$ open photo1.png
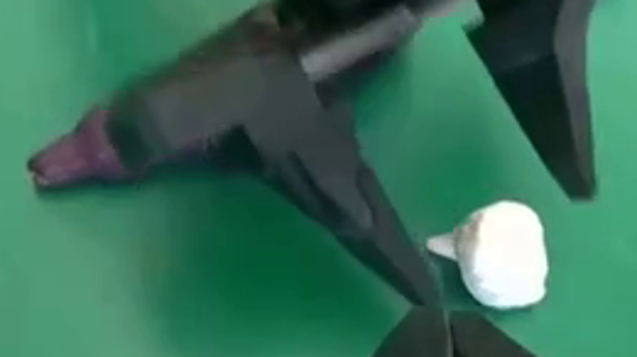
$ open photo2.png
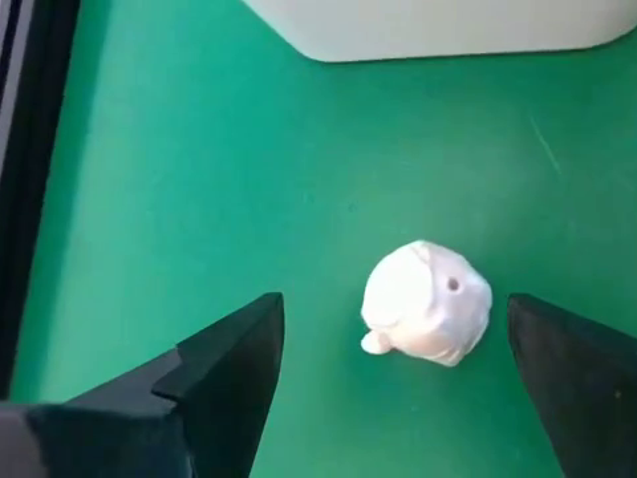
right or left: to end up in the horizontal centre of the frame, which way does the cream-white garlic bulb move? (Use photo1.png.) left
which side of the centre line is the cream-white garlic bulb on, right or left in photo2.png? right
